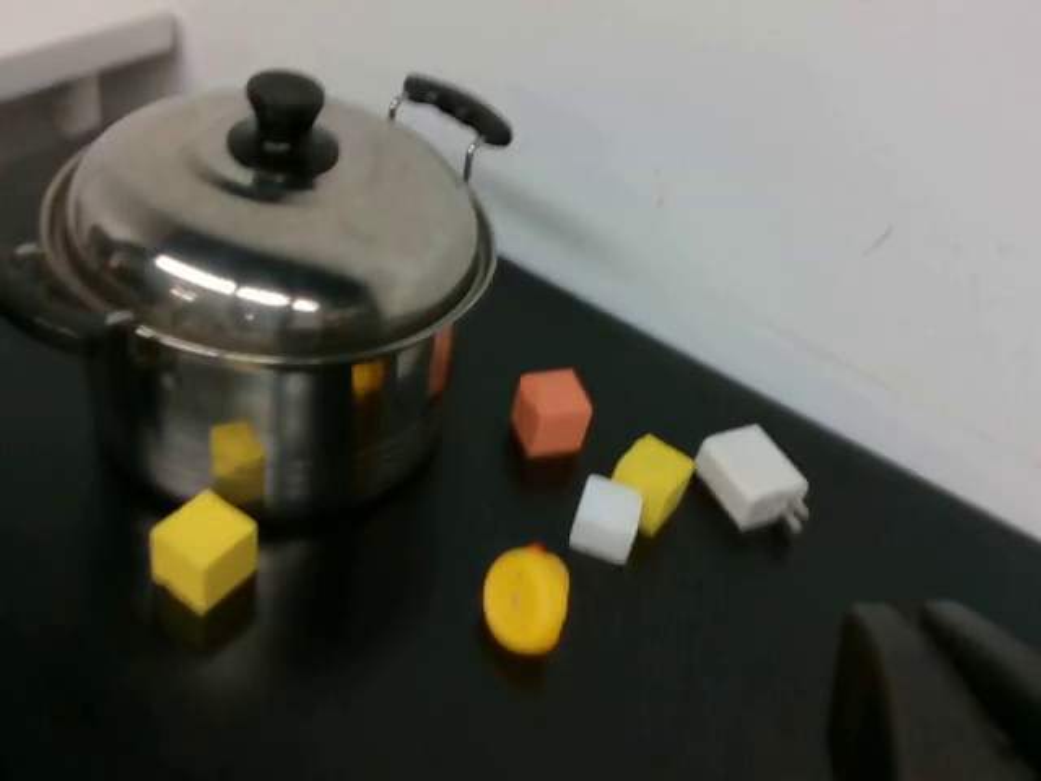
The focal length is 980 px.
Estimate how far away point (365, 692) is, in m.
0.472
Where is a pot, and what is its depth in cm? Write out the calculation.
Position in the image: (262, 430)
Endpoints: (42, 205), (448, 378)
Size in the image = sqrt((448 - 42)^2 + (378 - 205)^2) = 441 px
Real size: about 21.3 cm
Depth = focal length * real size / size in the image = 980 * 21.3 / 441 = 47.3 cm
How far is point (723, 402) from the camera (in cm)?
69.6
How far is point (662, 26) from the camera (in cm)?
62.8
